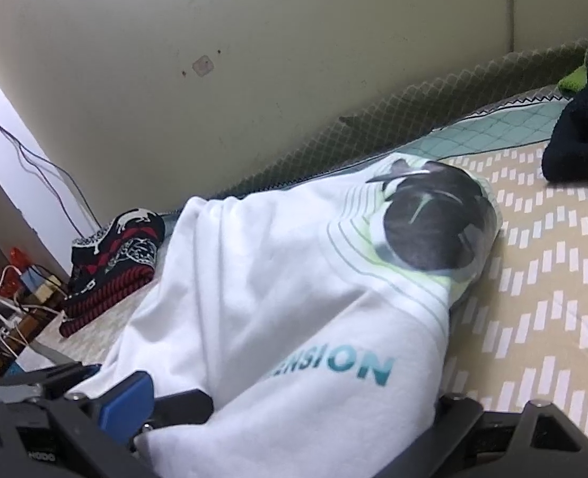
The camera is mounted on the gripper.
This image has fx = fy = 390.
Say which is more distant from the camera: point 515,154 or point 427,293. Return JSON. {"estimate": "point 515,154"}
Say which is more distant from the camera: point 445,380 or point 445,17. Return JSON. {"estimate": "point 445,17"}
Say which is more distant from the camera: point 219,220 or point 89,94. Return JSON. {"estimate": "point 89,94"}
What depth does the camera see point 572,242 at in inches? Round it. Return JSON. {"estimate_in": 6}
